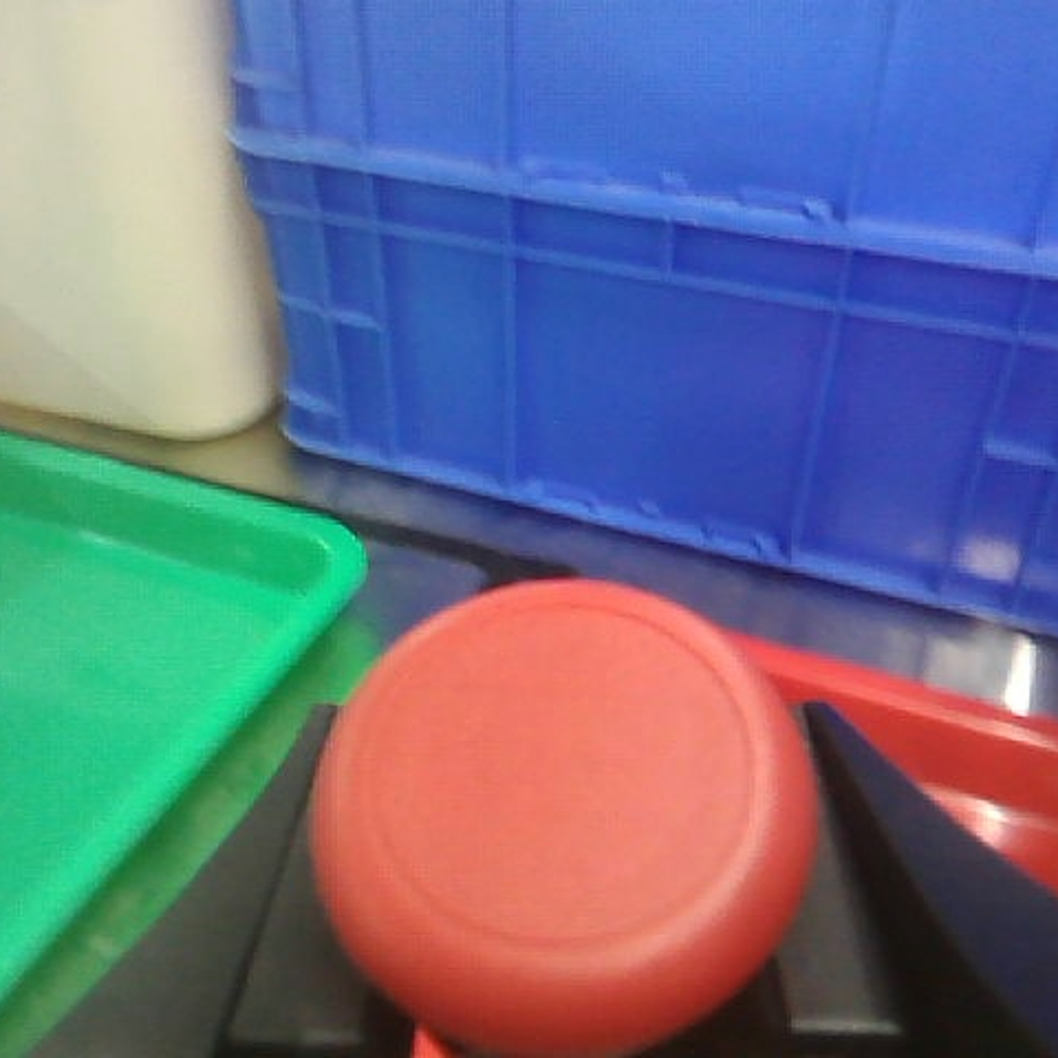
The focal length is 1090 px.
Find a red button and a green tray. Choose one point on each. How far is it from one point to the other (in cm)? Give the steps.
Red button: at (563, 825), depth: about 8.1 cm
Green tray: at (98, 633), depth: about 46.0 cm
Gap in the image plane: about 20.1 cm
Depth gap = 46.0 - 8.1 = 37.9 cm
Straight-line distance = sqrt(gap in the image plane^2 + depth gap^2) = sqrt(20.1^2 + 37.9^2) = 42.9 cm
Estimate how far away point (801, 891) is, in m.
0.08
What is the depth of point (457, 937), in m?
0.07
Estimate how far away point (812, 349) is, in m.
0.44
